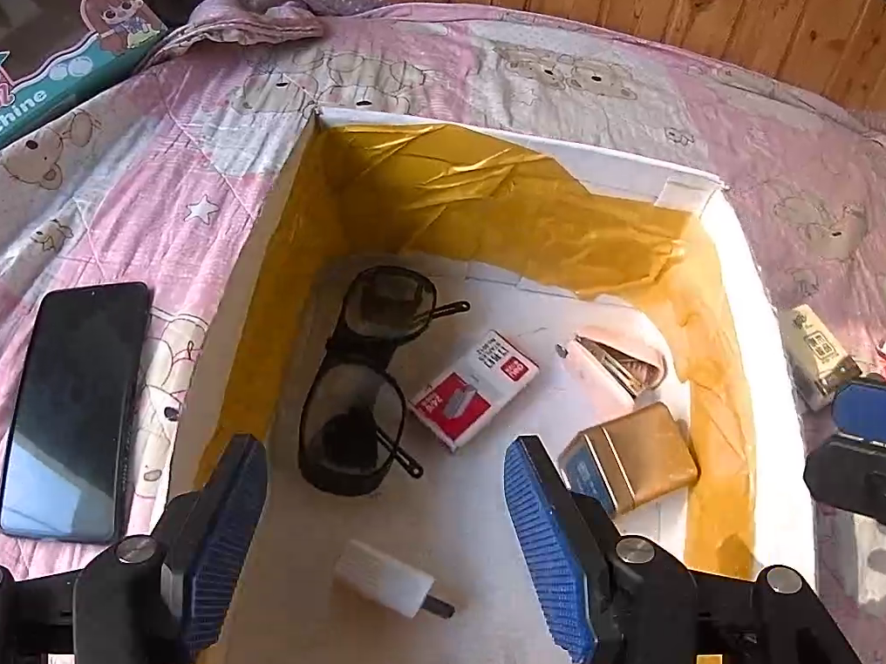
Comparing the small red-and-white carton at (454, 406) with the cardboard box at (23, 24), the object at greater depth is the cardboard box.
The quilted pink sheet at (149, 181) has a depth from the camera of 0.401 m.
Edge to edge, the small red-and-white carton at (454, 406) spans 0.037 m.
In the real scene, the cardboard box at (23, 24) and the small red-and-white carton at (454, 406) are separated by 0.532 m, point to point.
